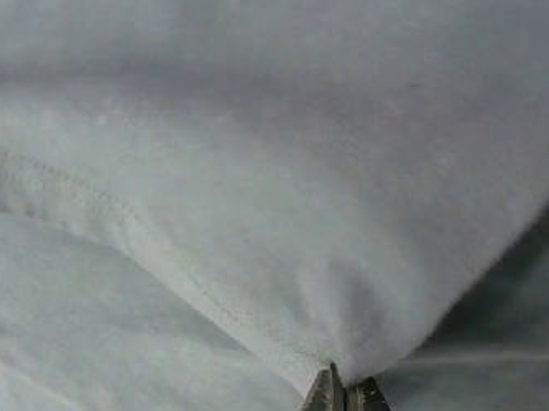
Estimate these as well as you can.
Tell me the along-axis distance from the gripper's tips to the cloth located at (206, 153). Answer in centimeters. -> about 5.1 cm
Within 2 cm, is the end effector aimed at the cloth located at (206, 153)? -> no
